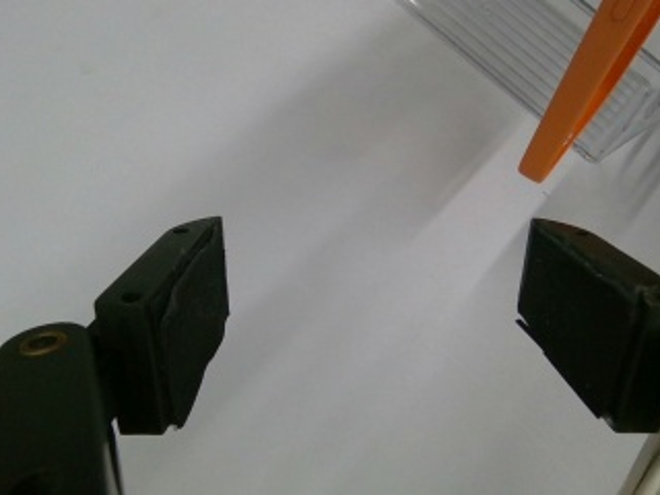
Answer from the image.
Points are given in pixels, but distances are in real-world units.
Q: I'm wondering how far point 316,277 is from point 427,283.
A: 2.4 inches
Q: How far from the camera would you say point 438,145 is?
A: 10.6 inches
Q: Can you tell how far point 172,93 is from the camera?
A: 10.0 inches
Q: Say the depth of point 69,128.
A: 9.3 inches
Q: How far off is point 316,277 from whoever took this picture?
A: 9.1 inches
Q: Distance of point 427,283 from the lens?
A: 9.4 inches
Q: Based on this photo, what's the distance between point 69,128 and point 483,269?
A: 9.2 inches
